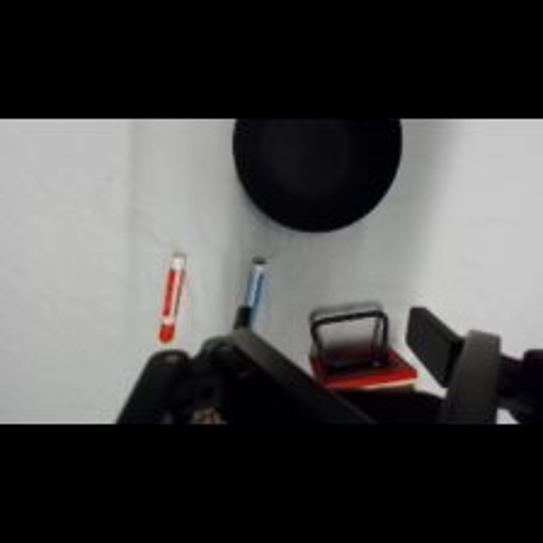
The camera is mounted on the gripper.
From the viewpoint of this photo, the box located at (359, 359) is 15.2 inches away.
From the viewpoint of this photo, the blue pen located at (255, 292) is 15.0 inches away.
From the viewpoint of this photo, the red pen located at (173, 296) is 15.1 inches away.
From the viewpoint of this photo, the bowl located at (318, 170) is 14.1 inches away.
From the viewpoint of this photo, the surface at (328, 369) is 15.3 inches away.
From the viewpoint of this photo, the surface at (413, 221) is 15.1 inches away.
